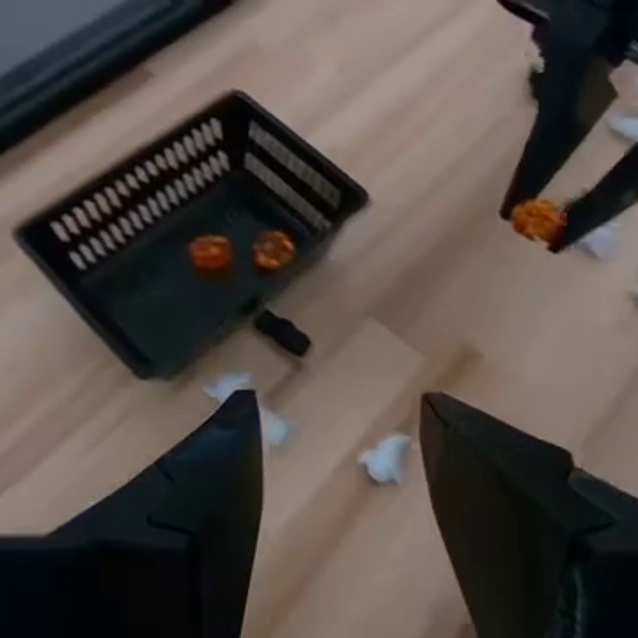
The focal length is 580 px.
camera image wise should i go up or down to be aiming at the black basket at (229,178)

Up

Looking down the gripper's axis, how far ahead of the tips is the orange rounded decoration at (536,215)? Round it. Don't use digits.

Six inches

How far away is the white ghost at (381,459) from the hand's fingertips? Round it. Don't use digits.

Eight inches

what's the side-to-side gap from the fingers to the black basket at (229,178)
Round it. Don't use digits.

Two inches left

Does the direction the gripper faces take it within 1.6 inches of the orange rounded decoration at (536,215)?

No

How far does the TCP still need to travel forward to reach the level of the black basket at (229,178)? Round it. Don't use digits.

Eleven inches

